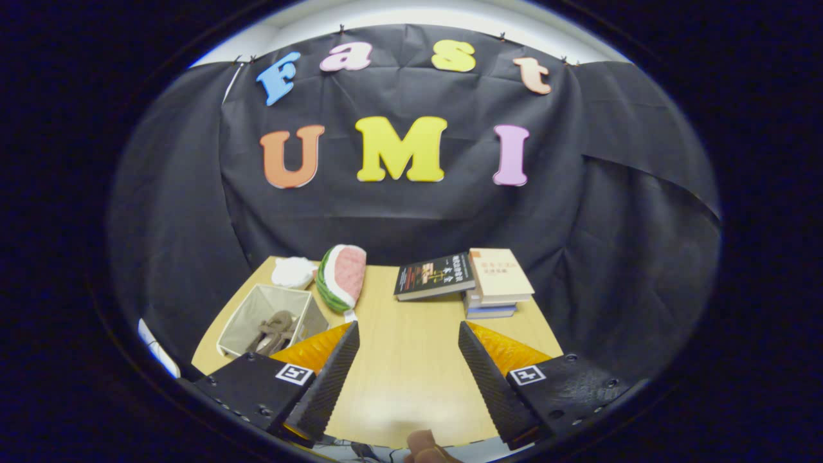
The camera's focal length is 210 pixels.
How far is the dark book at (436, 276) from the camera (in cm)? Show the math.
Real size ≈ 25.7 cm
Edge pixels: (395, 284), (472, 270)
Apparent size = √((472 - 395)² + (284 - 270)²) = 78 px
Distance = focal length · real size / apparent size = 210 · 25.7 / 78 = 69.2 cm
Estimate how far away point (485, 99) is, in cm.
64.2
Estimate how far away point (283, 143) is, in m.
0.698
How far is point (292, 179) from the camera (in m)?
0.778
